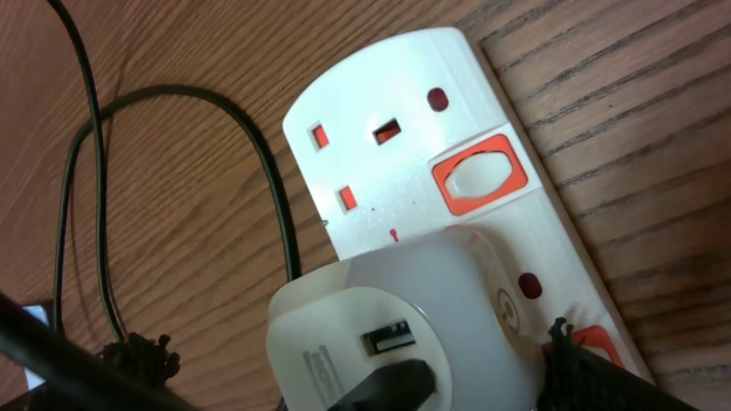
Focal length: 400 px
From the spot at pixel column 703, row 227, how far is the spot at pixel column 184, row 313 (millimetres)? 232 mm.
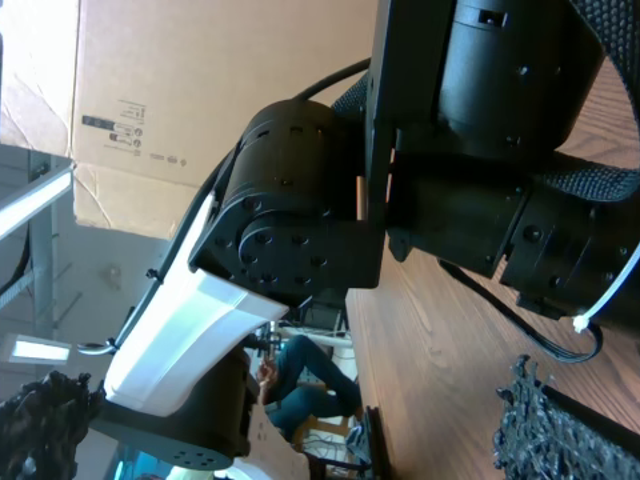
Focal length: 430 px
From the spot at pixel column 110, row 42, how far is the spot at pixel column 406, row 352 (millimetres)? 829 mm.
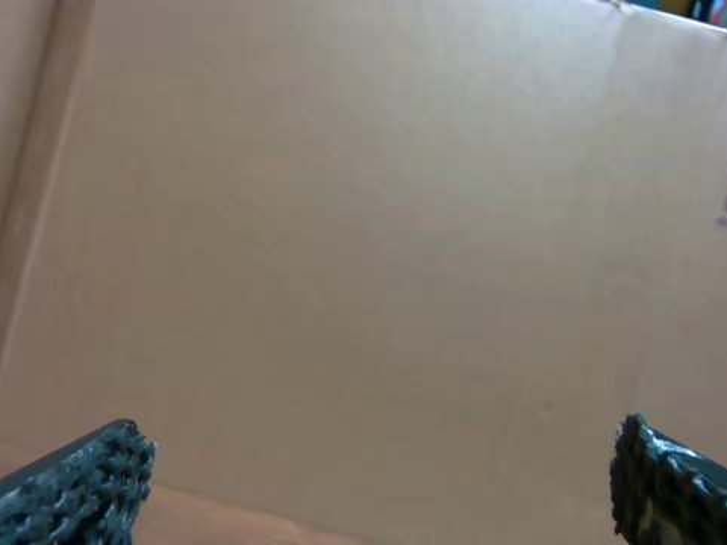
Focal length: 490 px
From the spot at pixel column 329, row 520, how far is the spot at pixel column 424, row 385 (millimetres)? 224 mm.
